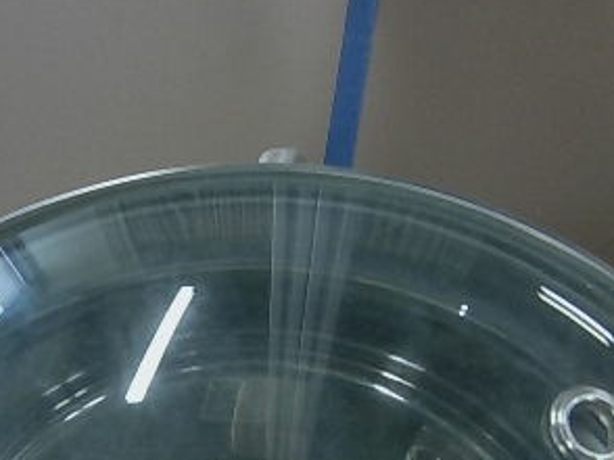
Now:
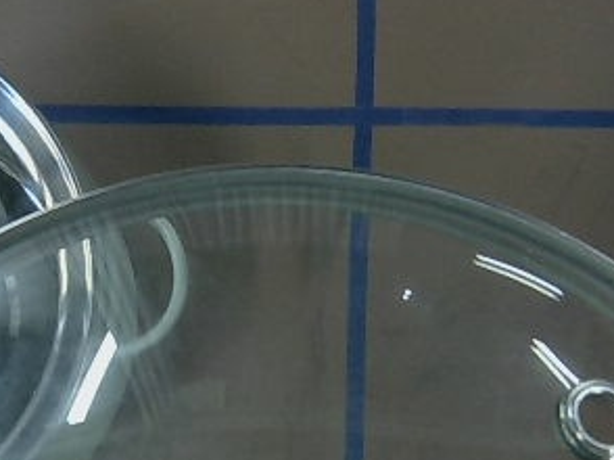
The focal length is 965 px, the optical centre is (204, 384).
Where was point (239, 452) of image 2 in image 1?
out of view
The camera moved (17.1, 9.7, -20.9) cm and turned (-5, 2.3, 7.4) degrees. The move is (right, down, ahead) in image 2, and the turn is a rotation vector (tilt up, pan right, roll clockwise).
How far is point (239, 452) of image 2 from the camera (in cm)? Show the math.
Match in image 1: out of view, so can't triangulate
Estimated depth ≈ 49.9 cm
